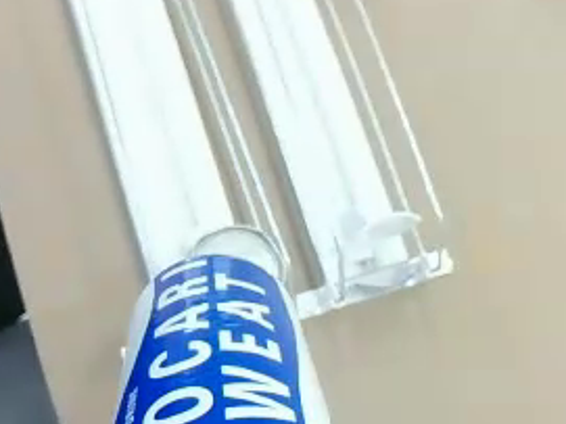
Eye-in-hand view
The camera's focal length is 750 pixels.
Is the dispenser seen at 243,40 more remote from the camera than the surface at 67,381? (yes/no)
yes
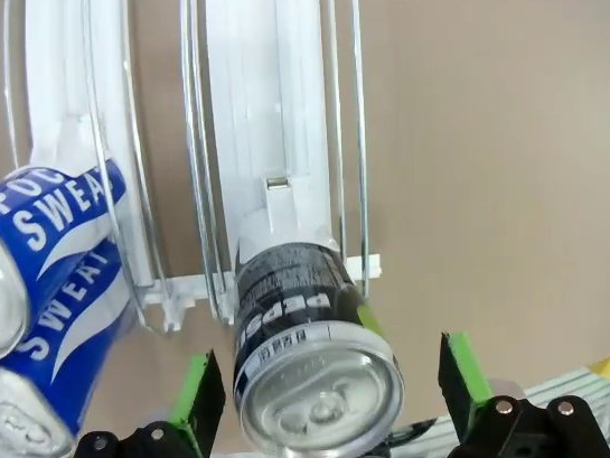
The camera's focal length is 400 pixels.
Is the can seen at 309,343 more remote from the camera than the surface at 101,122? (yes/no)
no
